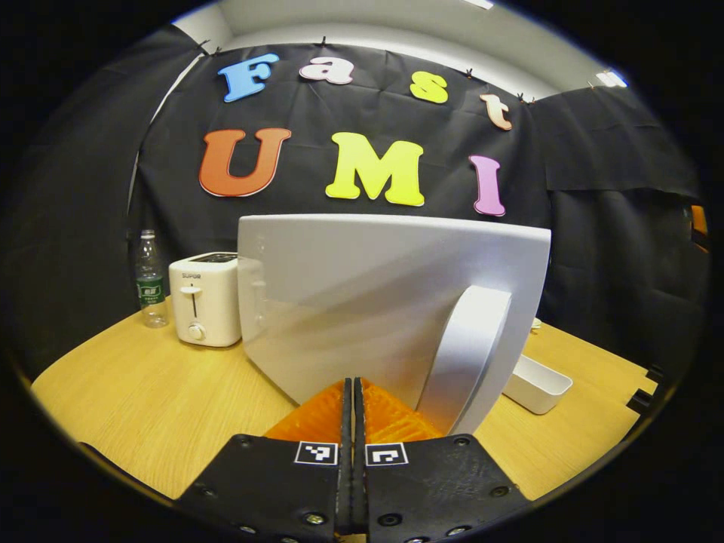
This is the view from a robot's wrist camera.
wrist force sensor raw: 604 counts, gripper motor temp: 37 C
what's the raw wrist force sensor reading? 604 counts
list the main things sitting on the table plastic bottle, toaster, large silver-grey appliance, white tray
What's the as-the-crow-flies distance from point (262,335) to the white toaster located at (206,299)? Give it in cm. around 14.2cm
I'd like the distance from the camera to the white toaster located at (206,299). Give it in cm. around 31.5cm
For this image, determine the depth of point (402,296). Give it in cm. around 13.8cm
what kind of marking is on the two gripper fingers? black and white square fiducial tags
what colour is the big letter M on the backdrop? yellow
